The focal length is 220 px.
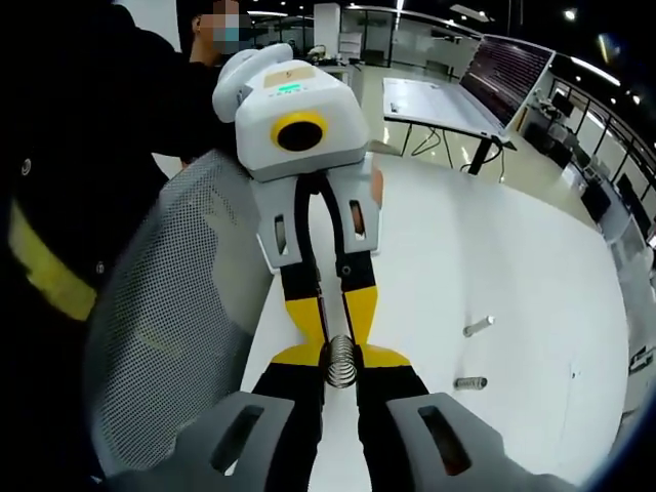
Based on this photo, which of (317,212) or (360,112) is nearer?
(360,112)

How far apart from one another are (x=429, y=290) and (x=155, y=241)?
34.4cm

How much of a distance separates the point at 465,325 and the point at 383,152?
0.724 metres

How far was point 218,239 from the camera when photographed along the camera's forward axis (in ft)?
0.773

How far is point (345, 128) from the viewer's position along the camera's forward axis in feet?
0.321

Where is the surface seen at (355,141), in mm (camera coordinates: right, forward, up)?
(10, 110, 60)

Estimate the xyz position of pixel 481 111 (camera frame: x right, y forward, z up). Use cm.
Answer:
(33.4, 34.2, 32.3)

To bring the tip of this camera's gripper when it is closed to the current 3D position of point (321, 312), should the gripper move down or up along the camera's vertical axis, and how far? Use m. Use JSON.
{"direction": "up", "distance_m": 0.024}

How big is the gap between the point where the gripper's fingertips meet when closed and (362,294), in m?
0.037

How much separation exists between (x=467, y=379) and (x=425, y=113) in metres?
0.441

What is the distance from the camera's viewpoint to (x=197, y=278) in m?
0.209

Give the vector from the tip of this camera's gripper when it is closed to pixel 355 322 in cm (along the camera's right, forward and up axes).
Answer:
(0.7, 0.5, 1.7)

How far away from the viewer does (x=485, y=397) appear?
0.191 meters

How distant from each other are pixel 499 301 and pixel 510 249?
0.128 metres

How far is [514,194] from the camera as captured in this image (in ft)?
1.383

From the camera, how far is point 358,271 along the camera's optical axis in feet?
0.435

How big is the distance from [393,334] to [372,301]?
14.9 centimetres

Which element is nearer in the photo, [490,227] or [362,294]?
[362,294]

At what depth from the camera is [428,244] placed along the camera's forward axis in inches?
12.90

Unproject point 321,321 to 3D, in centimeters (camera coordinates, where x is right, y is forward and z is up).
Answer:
(-1.0, 13.0, -4.4)

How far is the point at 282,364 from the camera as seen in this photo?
8.2 cm

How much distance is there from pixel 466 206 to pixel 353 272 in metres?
0.371

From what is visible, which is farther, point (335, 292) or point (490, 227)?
point (490, 227)

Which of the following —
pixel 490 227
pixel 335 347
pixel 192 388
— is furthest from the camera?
pixel 490 227

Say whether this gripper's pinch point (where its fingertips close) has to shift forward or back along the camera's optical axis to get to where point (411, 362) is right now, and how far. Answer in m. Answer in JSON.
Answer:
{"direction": "forward", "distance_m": 0.105}

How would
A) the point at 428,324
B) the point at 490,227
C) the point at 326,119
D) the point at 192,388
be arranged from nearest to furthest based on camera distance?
the point at 326,119 < the point at 192,388 < the point at 428,324 < the point at 490,227

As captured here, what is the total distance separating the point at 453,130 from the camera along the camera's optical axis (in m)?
0.320
